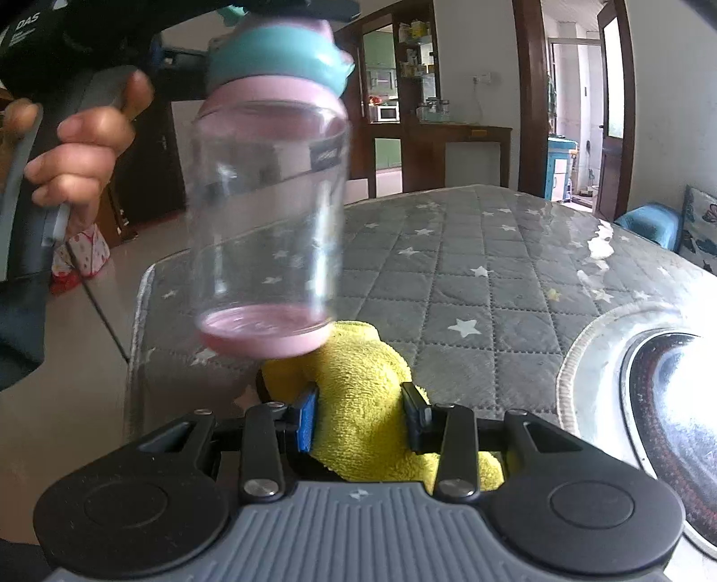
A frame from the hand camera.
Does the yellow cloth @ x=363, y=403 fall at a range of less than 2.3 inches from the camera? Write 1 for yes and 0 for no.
0
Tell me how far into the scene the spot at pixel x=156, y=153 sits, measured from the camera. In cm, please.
approx. 325.5 centimetres
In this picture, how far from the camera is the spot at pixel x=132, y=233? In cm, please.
approx. 314.3 centimetres
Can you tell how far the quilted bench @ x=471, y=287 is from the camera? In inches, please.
approx. 12.3 inches
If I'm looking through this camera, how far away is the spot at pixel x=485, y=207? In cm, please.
approx. 52.7 centimetres
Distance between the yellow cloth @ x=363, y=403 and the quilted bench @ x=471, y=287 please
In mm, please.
approx. 232 millimetres
